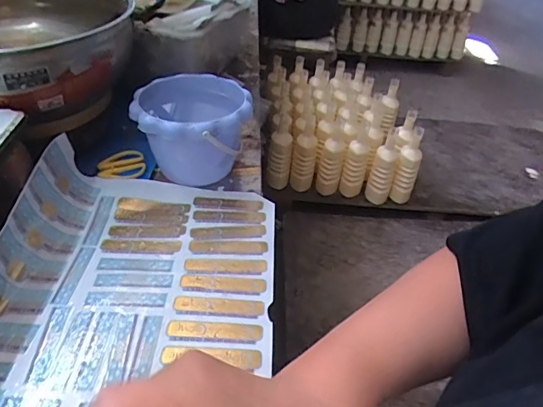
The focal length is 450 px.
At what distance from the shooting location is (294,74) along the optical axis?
190.4cm

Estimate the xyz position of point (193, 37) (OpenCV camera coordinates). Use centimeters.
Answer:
(-12.1, -25.8, 69.5)

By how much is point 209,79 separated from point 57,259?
0.313 m

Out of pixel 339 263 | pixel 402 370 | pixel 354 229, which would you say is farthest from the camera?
pixel 354 229

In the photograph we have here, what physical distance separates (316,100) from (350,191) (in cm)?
41.8

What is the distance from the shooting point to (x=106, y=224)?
0.563m

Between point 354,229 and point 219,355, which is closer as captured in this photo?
point 219,355

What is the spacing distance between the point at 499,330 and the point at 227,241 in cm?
33.5

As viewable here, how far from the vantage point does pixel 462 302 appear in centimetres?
32.5

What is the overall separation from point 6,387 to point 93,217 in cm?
22.5

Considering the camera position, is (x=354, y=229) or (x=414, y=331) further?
(x=354, y=229)

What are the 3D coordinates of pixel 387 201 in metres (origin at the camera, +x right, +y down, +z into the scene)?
(0.419, -0.006, 1.608)

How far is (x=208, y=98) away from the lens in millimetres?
659

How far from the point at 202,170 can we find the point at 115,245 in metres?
0.156

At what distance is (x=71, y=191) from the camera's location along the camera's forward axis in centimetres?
57.2

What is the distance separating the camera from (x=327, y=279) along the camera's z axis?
4.129 ft

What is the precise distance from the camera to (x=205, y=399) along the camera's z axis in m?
0.220

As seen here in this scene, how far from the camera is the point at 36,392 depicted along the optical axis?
39.1 centimetres

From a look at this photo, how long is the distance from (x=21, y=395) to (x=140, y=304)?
0.421 ft

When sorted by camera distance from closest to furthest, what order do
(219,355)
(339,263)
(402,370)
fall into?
(402,370)
(219,355)
(339,263)

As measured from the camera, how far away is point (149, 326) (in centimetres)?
44.7

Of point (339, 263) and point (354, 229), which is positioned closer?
point (339, 263)

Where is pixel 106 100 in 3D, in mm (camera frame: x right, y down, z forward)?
(-240, -150, 648)
